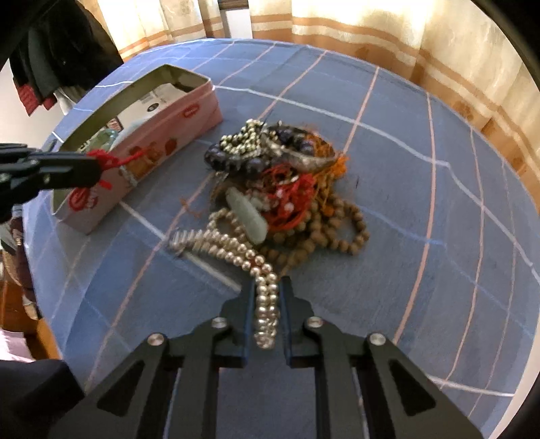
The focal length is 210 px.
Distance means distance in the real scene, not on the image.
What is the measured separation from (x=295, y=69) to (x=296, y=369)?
0.33m

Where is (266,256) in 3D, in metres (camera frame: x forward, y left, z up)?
(0.128, -0.002, -0.016)

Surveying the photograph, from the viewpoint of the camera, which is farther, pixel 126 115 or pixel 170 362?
pixel 126 115

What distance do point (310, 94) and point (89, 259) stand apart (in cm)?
28.9

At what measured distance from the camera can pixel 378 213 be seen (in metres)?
0.14

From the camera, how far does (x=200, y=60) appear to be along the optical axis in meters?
0.26

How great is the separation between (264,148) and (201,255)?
85 mm

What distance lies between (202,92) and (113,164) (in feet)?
0.33

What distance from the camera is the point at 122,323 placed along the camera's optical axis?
12.1cm

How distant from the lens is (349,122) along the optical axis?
17.3cm

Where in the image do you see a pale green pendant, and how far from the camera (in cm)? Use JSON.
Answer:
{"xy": [246, 216], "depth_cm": 12.4}

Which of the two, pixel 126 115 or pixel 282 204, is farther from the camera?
pixel 126 115

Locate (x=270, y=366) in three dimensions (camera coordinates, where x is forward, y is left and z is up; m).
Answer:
(0.106, -0.004, -0.083)

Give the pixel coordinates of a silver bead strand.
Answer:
[267,304]

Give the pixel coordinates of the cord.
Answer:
[108, 160]

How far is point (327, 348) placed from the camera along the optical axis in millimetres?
62

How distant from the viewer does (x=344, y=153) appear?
0.521 feet

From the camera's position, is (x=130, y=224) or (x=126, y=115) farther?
(x=126, y=115)

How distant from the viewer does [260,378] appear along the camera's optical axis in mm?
104

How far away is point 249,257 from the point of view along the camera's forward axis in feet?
0.41
